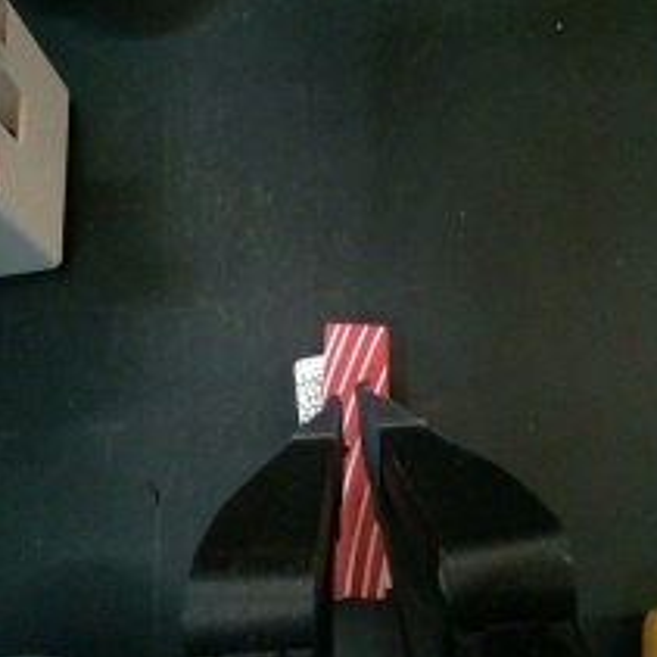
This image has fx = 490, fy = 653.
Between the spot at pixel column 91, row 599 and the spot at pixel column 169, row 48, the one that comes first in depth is the spot at pixel column 91, row 599.
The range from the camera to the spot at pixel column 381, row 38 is 24 centimeters.
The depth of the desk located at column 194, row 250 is 22 centimeters.
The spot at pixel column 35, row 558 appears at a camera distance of 20 centimeters.
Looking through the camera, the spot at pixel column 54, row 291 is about 22 centimeters away.
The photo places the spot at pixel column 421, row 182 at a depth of 22 centimeters.
